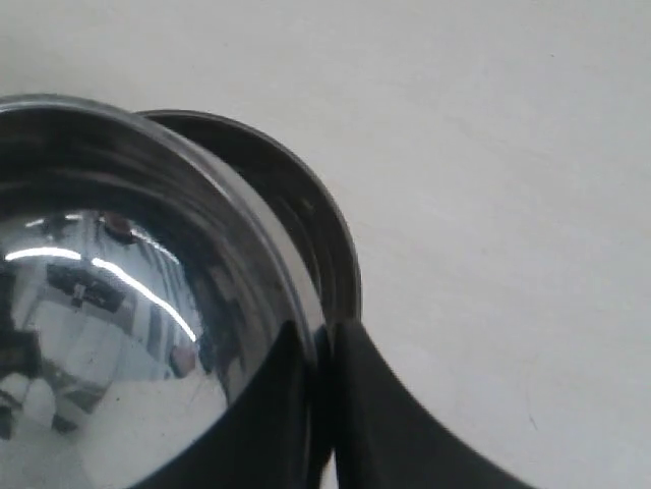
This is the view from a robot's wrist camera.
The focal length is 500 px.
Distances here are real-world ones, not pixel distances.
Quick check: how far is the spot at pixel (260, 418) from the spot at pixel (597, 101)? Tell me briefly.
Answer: I get 26.1 cm.
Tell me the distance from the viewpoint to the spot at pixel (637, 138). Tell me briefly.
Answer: That's 26.4 cm.
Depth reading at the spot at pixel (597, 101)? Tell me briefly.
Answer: Somewhere near 26.6 cm.
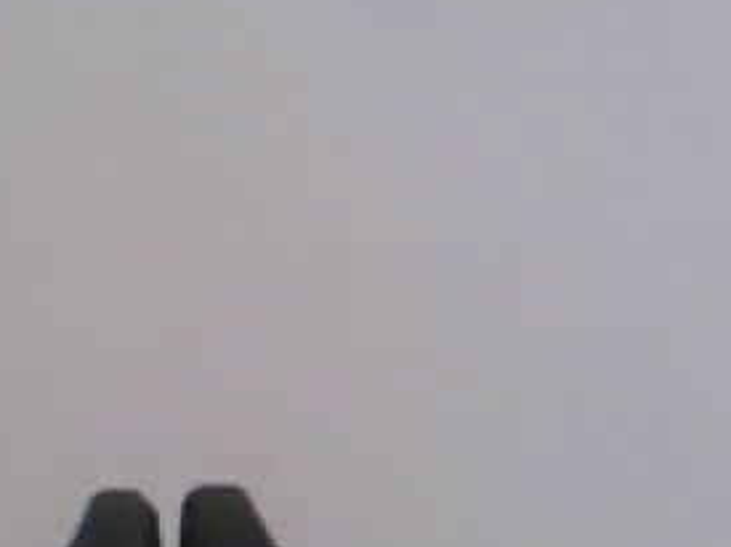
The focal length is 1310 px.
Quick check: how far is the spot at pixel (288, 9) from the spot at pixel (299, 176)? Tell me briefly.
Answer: I get 4.9 cm.
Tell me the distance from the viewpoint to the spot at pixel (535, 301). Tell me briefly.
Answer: That's 38.5 cm.
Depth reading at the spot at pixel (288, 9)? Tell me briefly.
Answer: Somewhere near 38.2 cm.
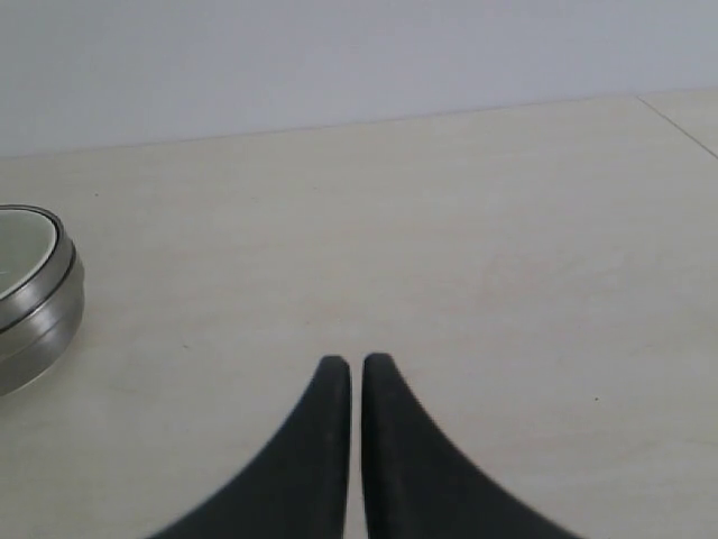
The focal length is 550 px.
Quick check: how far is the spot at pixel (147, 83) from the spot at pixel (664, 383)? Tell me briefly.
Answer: I get 57.4 cm.
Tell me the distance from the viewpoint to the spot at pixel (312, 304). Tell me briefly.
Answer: That's 39.9 cm.
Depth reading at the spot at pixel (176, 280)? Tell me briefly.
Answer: Somewhere near 43.4 cm.
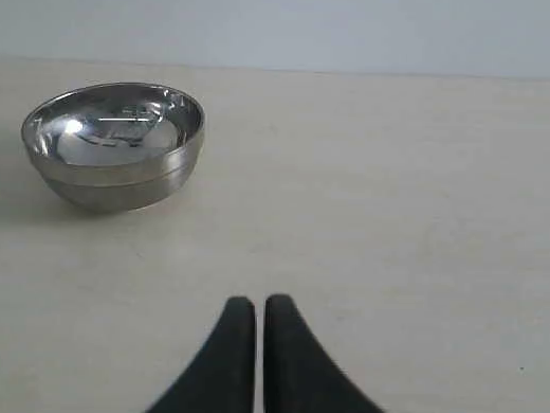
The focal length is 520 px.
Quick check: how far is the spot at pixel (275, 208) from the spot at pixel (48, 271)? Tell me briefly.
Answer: I get 17.5 cm.
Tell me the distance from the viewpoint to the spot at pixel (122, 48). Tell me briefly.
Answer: That's 65.5 cm.
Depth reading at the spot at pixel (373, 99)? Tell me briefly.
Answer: Somewhere near 60.1 cm.
